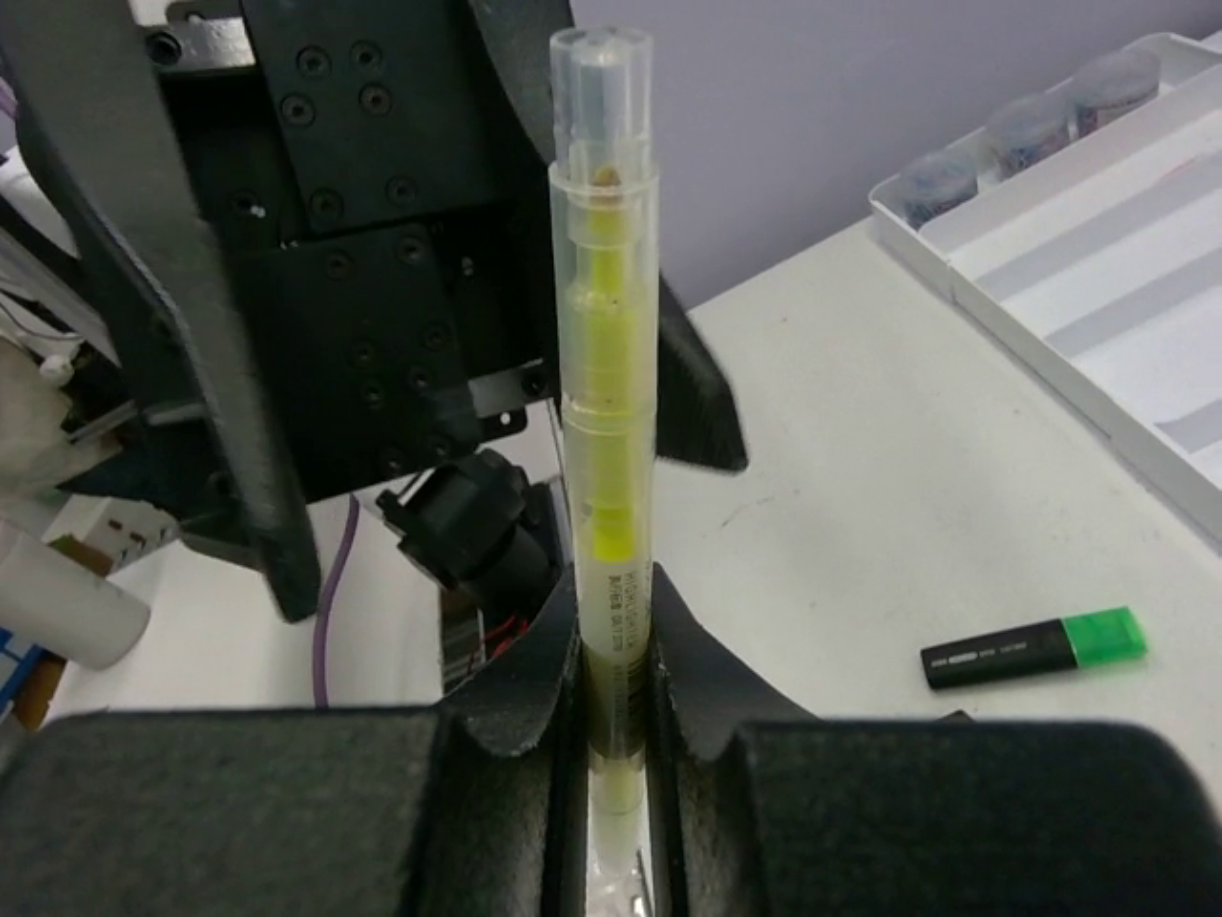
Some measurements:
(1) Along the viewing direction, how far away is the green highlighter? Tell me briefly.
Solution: It's about 38 centimetres away.
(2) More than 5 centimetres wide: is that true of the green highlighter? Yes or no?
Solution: No
